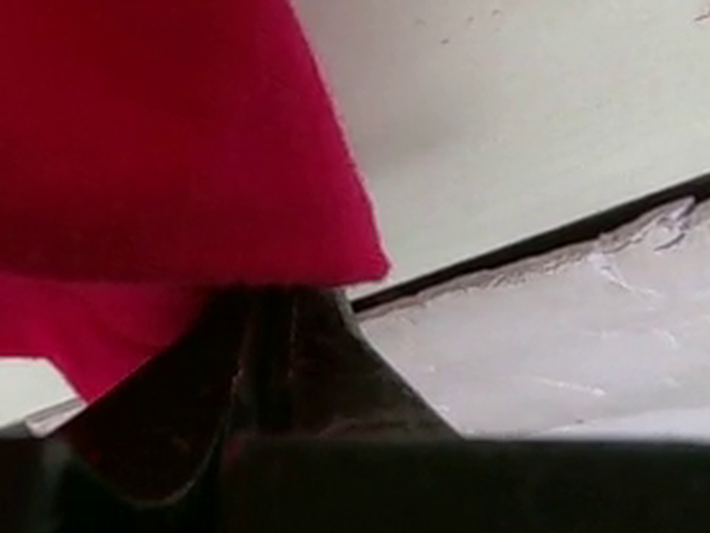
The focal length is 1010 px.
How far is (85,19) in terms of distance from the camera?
0.08m

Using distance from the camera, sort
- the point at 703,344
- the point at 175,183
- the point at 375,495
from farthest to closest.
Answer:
the point at 703,344, the point at 175,183, the point at 375,495

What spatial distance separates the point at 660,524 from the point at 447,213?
110 mm

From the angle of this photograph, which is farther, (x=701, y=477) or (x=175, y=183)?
(x=175, y=183)

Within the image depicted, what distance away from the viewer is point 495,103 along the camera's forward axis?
0.395ft

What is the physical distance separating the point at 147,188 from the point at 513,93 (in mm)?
49

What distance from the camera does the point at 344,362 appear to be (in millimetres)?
100

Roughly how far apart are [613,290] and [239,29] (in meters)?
0.10

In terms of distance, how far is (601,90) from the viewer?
12.0 centimetres

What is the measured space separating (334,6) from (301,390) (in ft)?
0.13

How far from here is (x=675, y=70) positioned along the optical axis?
0.12 m

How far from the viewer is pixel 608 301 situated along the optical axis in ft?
0.56

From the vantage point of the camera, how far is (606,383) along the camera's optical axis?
214 mm

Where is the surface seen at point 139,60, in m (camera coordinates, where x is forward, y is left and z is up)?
(0.083, 0.018, 0.017)

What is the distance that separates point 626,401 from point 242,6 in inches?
6.77

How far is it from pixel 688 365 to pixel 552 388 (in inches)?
1.10

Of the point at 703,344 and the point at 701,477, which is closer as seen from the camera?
the point at 701,477

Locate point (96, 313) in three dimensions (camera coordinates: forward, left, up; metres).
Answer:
(0.137, 0.035, -0.006)

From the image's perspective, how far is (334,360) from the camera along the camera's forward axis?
0.332 ft

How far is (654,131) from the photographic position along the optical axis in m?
0.13

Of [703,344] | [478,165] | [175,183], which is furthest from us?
[703,344]

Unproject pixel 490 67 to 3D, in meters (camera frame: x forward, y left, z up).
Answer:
(0.114, -0.016, 0.023)

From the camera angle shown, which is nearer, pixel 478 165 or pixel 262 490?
pixel 262 490
